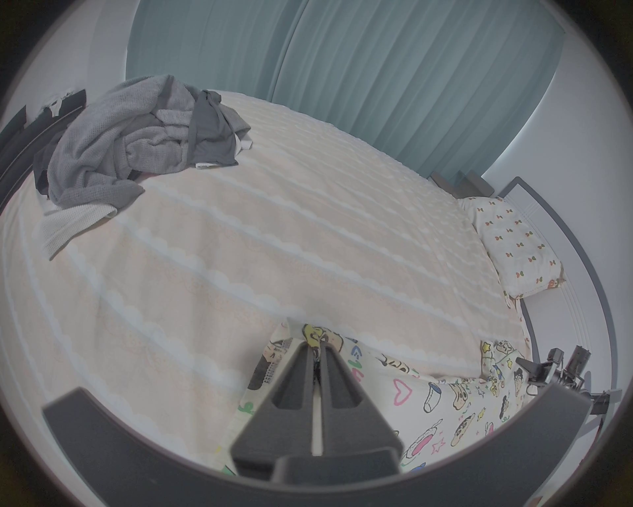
Next, the distance between pixel x=198, y=332 and pixel x=340, y=156. (in mm)
Answer: 543
What's the camera's distance to pixel x=340, y=156? (in mm)
Answer: 481
How do pixel x=333, y=223 and pixel x=233, y=224 compare, which is closer to the camera?
Answer: pixel x=233, y=224
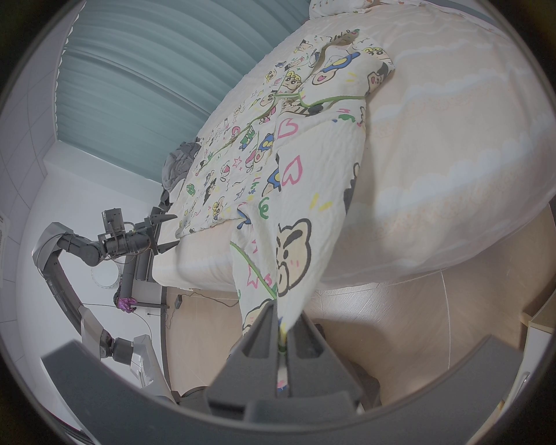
Next, the distance between pixel x=400, y=169 and pixel x=199, y=269. (in mm)
Answer: 342
What's the camera's distance to pixel x=185, y=154? (in mm)
Answer: 742
How do pixel x=400, y=169 and pixel x=199, y=269 compare, which is closer to the camera?
Answer: pixel x=400, y=169
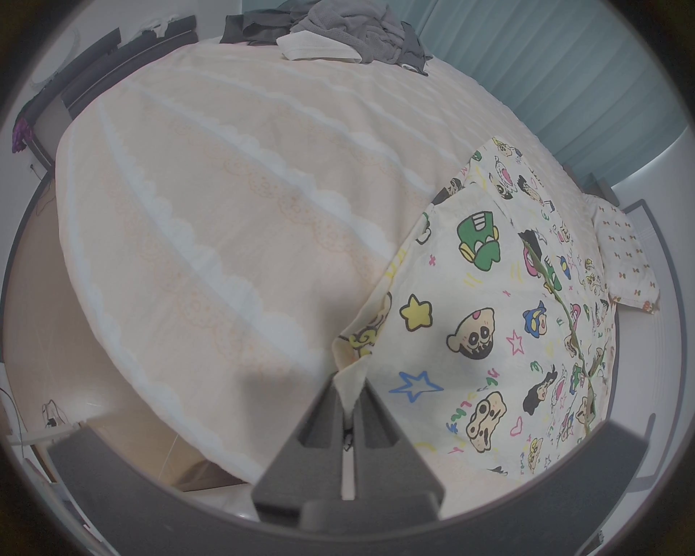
Next, the distance between pixel x=234, y=317 and pixel x=310, y=233. (in mm)
Answer: 62
What's the camera's distance to pixel x=234, y=317? (in mm)
Answer: 84
How do pixel x=250, y=252 and pixel x=348, y=163 compare, which is closer to the camera?
Answer: pixel x=250, y=252
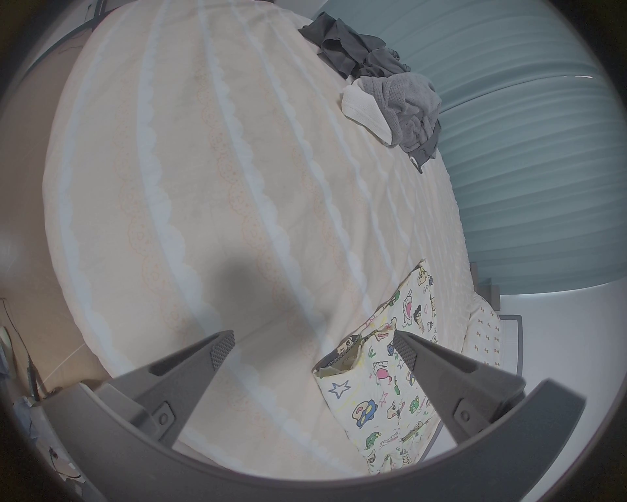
Next, the distance between pixel x=344, y=171 and pixel x=462, y=264. (in mm)
Answer: 932
What's the camera's distance to pixel x=272, y=202? (in mm)
Answer: 143
How do pixel x=307, y=155 and pixel x=344, y=171 compare, which is closer to the camera?
Answer: pixel x=307, y=155
